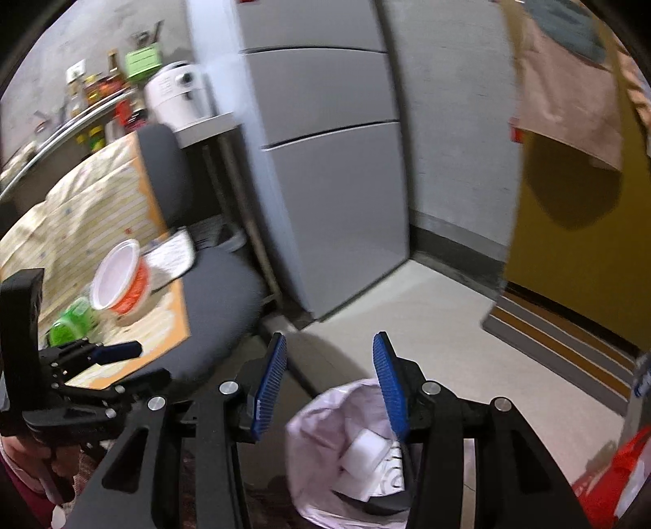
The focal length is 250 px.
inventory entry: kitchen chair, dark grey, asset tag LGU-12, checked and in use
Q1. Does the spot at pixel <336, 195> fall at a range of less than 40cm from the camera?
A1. No

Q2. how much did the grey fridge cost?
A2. i can't tell what the fridge cost from a photo.

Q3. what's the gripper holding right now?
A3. it isn't holding anything, the jaws with the blue tips are empty.

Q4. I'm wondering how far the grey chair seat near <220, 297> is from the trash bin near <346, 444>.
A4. Best guess: 26.3cm.

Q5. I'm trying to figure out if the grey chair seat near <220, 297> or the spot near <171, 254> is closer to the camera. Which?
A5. Pretty sure it's the grey chair seat.

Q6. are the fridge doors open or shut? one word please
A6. shut

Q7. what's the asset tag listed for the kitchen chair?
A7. the asset tag is LGU-12.

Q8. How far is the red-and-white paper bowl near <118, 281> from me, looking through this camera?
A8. About 36.0cm.

